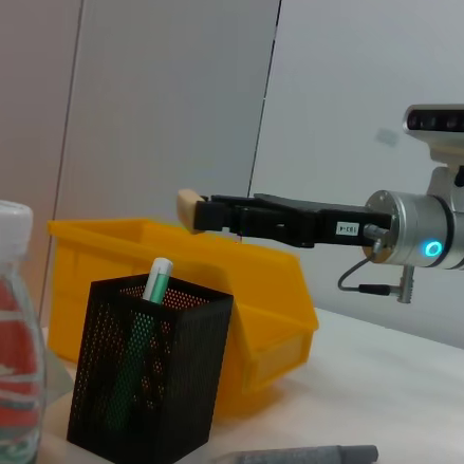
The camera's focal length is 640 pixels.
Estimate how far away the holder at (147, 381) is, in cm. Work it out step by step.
True size ≈ 9.9 cm
Edges: (80, 350), (220, 376)
Size in the image = √((220 - 80)² + (376 - 350)²) = 142 px
Distance from the camera = focal length × true size / size in the image = 640 × 9.9 / 142 = 44.6 cm
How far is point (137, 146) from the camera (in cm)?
75.2
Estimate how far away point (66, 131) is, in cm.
64.4
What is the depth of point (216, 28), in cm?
85.3
